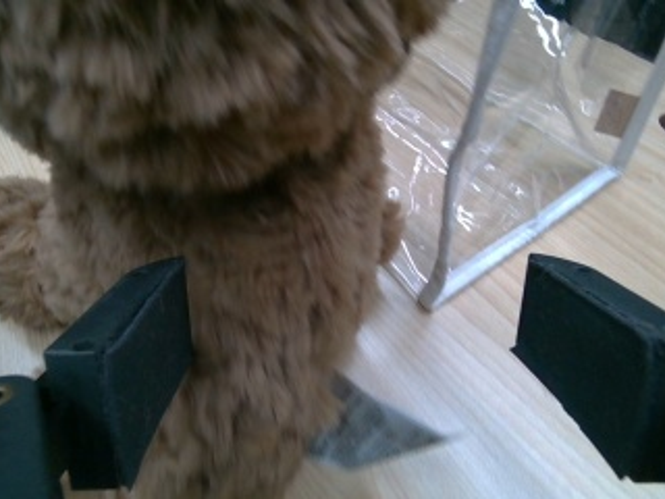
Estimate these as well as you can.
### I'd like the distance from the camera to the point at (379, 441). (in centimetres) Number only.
19.6

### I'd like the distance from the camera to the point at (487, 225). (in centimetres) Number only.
28.1

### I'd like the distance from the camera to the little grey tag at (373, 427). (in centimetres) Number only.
20.0

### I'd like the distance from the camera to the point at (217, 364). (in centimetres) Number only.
12.0

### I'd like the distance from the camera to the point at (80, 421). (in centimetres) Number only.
5.9

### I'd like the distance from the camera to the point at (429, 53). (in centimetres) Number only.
43.9

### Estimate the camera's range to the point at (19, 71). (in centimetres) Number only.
8.6

